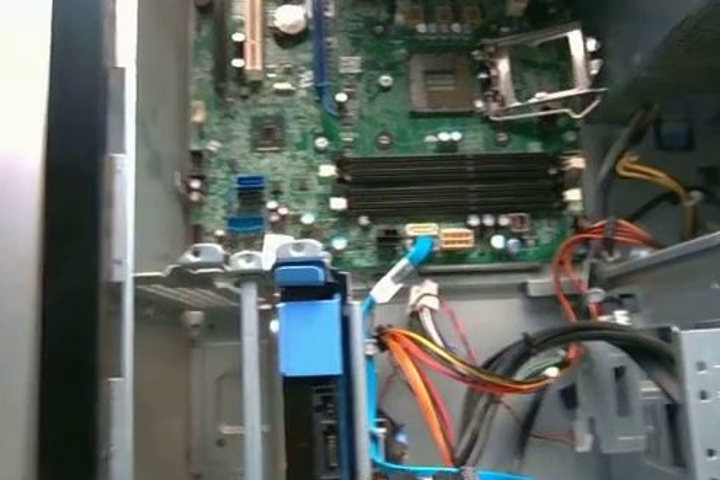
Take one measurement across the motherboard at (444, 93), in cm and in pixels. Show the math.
True size ≈ 24.9 cm
Edges: (192, 93), (595, 93)
Apparent size = 595 - 192 = 403 px
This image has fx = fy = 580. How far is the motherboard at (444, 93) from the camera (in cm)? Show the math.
Depth = focal length * true size / apparent size = 580 * 24.9 / 403 = 35.8 cm
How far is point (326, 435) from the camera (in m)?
0.203
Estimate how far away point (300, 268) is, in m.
0.201
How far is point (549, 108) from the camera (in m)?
0.358
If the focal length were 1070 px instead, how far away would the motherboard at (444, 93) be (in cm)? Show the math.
Depth = focal length * true size / apparent size = 1070 * 24.9 / 403 = 66.1 cm
